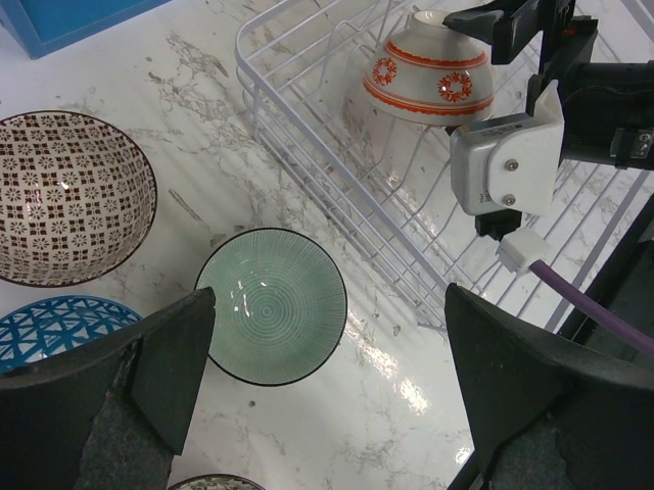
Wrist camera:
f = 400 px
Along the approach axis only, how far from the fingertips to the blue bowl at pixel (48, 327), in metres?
0.046 m
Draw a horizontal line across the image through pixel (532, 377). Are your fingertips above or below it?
Above
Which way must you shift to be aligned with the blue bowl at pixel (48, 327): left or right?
Left
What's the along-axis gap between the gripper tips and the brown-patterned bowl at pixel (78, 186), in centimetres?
14.6 cm
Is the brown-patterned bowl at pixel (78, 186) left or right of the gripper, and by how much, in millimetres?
Left 190 mm
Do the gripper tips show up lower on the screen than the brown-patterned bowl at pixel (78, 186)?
Yes
